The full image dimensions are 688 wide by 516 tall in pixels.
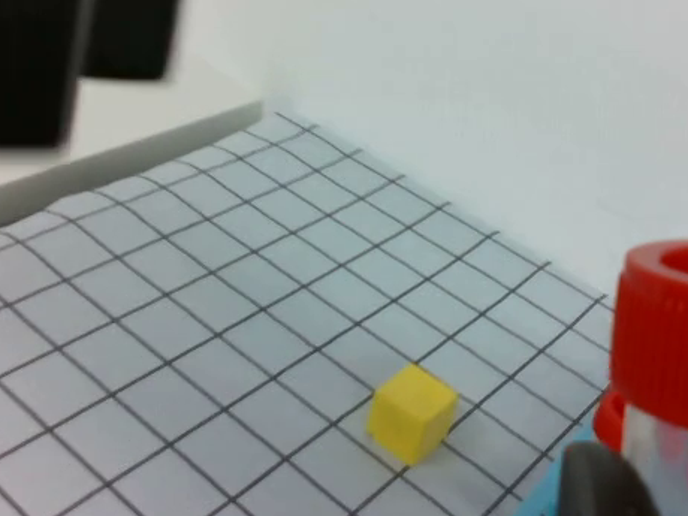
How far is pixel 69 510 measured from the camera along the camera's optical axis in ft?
1.44

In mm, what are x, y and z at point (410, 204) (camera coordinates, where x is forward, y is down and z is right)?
(703, -42, 52)

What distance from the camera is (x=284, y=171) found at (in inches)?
27.85

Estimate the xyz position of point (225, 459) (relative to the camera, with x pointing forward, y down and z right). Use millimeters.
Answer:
(478, 107, -63)

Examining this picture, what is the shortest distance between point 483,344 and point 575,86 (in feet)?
0.61

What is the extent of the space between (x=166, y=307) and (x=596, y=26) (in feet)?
1.08

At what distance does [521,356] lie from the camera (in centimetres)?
58.6

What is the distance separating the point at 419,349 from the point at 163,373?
0.16 meters

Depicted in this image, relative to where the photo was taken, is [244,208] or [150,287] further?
[244,208]

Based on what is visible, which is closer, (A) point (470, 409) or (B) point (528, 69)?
(A) point (470, 409)

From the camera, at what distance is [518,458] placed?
0.52 meters

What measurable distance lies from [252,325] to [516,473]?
18.2 cm

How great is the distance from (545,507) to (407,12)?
0.39m

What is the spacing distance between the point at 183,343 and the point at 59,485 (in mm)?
119

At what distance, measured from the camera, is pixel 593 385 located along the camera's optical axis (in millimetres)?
577

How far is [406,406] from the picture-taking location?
0.48 meters

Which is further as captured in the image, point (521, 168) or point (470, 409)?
point (521, 168)

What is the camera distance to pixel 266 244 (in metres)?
0.63

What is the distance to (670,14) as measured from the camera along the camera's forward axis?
556 millimetres

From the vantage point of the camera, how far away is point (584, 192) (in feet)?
2.10

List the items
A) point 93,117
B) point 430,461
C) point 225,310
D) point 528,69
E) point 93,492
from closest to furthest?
1. point 93,492
2. point 430,461
3. point 225,310
4. point 528,69
5. point 93,117

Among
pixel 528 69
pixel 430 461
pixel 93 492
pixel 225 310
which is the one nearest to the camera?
pixel 93 492

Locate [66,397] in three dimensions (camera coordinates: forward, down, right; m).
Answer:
(0.493, 0.076, -0.150)
